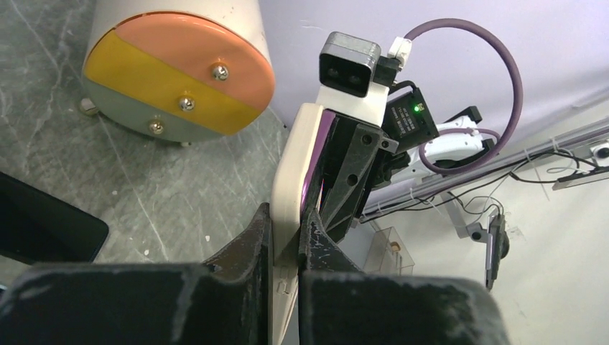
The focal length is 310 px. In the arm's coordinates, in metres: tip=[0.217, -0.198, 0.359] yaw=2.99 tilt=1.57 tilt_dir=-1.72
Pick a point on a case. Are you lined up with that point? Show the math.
Case: pixel (296, 165)
Going straight down, the gripper lands at: (58, 326)
Gap right in the image: about -0.018 m (measured parallel to the ground, though from here the point appears right of the landing spot)
Gap up in the image: about 0.005 m
Image right, in the arm's axes = (cos(yaw), sin(yaw)) = (cos(2.99), sin(2.99)) = (-0.989, 0.151)
Image up, in the arm's axes = (-sin(yaw), cos(yaw)) = (-0.151, -0.989)
Move = gap right * image right + gap up * image up = -0.018 * (-0.989, 0.151) + 0.005 * (-0.151, -0.989) = (0.017, -0.008) m
Target = tip + move = (0.217, -0.198) + (0.017, -0.008) = (0.234, -0.206) m
Length of the move = sqrt(0.017^2 + (-0.008)^2) = 0.019 m
Lined up (within 0.02 m)? 0.019 < 0.02, so yes
